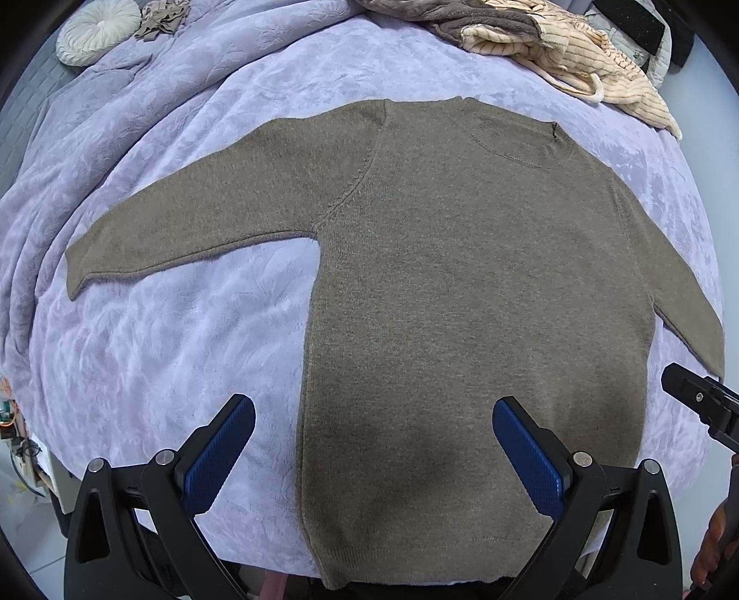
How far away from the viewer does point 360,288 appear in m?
0.245

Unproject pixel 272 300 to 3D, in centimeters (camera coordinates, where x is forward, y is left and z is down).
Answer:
(24.6, 8.8, -1.1)

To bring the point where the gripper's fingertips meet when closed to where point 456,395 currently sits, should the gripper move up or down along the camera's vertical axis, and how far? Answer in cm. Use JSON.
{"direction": "down", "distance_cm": 3.5}

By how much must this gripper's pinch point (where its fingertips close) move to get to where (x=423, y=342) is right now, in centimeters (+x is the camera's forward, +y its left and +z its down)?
(10.5, -4.5, -1.0)

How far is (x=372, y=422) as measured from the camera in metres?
0.222

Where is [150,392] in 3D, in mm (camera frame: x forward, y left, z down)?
(223, 229, 83)

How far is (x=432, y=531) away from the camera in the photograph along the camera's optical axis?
198mm

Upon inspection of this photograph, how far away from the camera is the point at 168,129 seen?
0.277 meters

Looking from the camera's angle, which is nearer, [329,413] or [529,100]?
[329,413]

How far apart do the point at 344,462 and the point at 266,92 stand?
0.446m

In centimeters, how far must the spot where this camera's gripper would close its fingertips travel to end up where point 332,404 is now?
10.5

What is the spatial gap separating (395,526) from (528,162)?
1.339 ft

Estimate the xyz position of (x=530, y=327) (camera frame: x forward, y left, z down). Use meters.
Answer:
(0.236, -0.149, 0.014)

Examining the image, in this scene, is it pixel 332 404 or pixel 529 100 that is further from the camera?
pixel 529 100

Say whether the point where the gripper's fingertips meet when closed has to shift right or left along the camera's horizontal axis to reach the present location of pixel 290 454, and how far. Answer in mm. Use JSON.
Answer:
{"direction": "left", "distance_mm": 69}

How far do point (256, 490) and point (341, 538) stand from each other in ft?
0.291

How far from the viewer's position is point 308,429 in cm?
21.5

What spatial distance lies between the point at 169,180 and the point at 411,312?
333mm

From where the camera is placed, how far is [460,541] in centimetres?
19.4

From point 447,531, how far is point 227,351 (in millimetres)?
263

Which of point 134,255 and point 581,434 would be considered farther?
point 134,255

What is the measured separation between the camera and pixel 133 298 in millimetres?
242

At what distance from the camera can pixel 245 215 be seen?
257 mm

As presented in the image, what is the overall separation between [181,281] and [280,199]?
13.4 centimetres

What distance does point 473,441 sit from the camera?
0.216m
